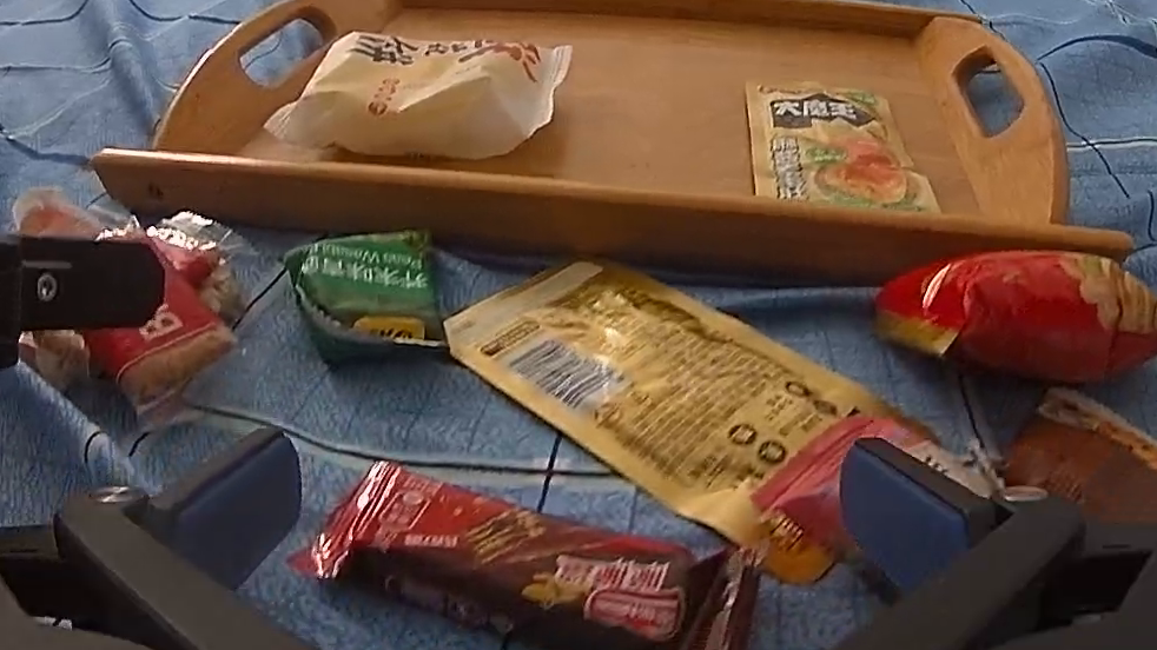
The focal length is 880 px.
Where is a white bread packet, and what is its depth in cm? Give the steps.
Pixel: (431, 97)
Edges: (302, 90), (554, 105)
Span in the image = √((554 - 302)² + (105 - 90)²) = 252 px
Physical span ≈ 9.8 cm
Distance = focal length × physical span / span in the image = 880 × 9.8 / 252 = 34.2 cm
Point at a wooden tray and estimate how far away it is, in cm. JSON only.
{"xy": [592, 212], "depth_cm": 27.4}
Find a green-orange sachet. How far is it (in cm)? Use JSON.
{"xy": [833, 141], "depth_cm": 32.9}
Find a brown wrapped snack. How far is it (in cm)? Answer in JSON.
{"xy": [1104, 442], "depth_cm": 18.3}
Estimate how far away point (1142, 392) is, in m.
0.212
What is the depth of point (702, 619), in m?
0.154
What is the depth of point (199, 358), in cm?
21.8
